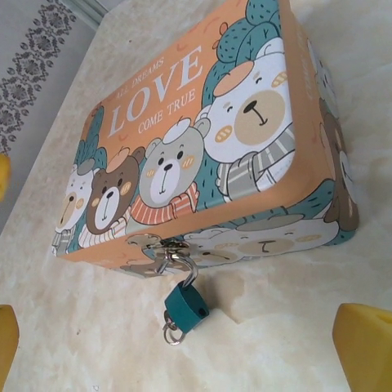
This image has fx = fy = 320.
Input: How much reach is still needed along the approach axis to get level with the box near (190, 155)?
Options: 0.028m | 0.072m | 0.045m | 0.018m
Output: 0.072m
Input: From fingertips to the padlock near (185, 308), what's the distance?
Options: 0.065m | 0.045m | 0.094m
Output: 0.094m
